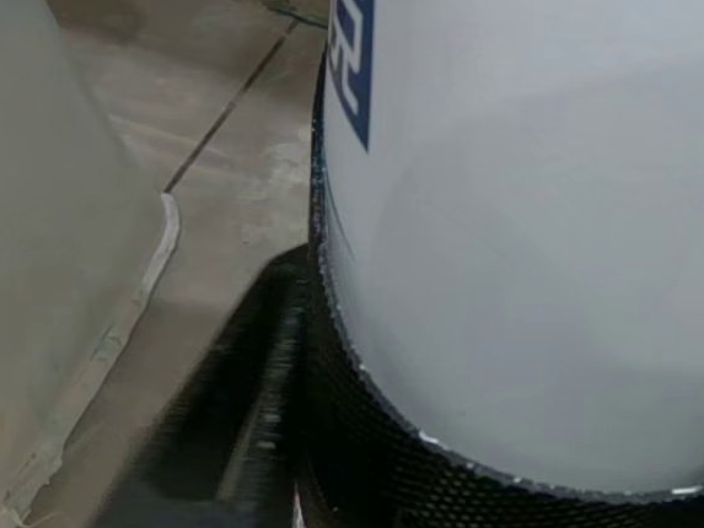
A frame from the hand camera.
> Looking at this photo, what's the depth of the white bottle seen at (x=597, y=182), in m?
About 0.052 m.
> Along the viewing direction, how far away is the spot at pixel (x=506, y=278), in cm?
Close to 6.0 cm.
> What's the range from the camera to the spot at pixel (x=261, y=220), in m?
I'd estimate 0.298 m.
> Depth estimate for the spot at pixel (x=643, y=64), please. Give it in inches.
Looks like 1.8 in.
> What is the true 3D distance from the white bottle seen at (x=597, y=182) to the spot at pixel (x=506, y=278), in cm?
Roughly 1.1 cm in a straight line.
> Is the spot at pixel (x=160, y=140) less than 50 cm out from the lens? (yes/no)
Yes.
